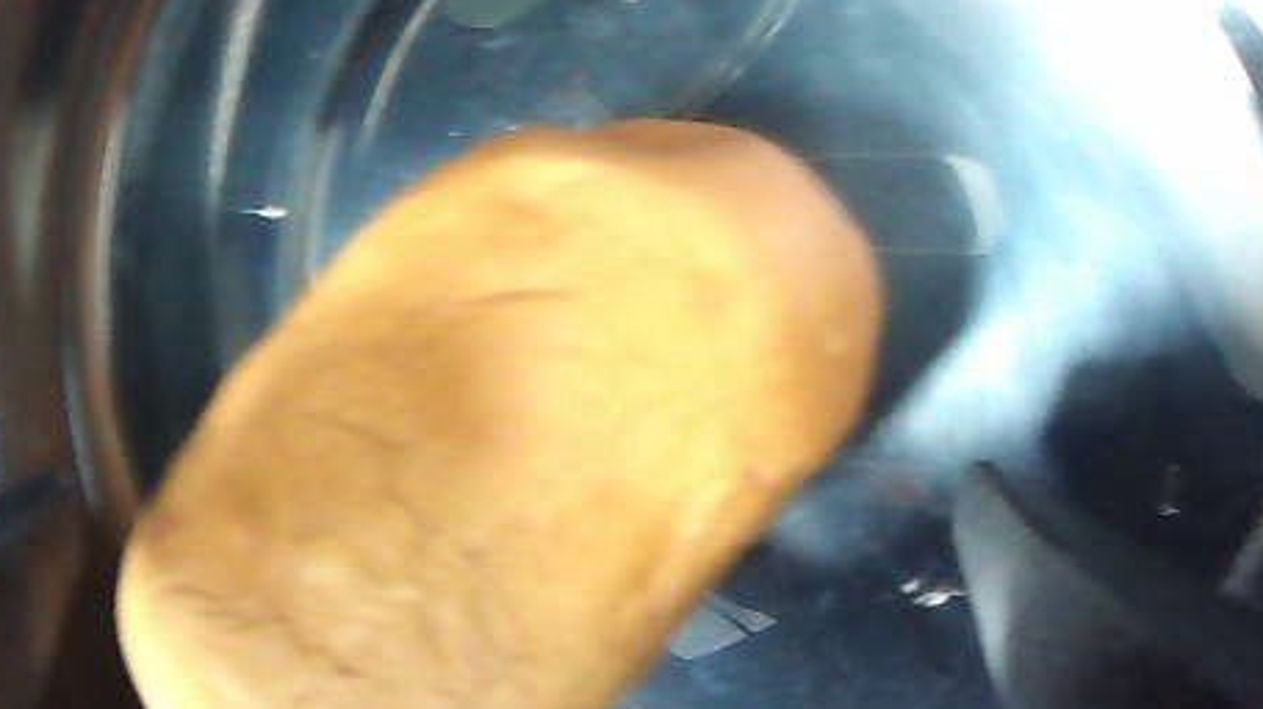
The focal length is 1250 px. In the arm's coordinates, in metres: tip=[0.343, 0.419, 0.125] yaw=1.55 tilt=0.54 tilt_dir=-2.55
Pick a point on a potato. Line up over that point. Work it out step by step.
Potato: at (494, 466)
Where the gripper would land: (525, 509)
Error right in the picture ≈ 0.003 m
Error up in the picture ≈ 0.006 m
Picture right, in the arm's axes = (cos(yaw), sin(yaw)) = (cos(1.55), sin(1.55)) = (0.021, 1.000)
Picture up, in the arm's axes = (-sin(yaw), cos(yaw)) = (-1.000, 0.021)
Move = error right × picture right + error up × picture up = 0.003 × (0.021, 1.000) + 0.006 × (-1.000, 0.021) = (-0.006, 0.003) m
Target = tip + move = (0.343, 0.419) + (-0.006, 0.003) = (0.337, 0.422) m
Length of the move = √((-0.006)² + 0.003²) = 0.007 m
Lined up to begin with (within 0.02 m)? 0.007 < 0.02, so yes
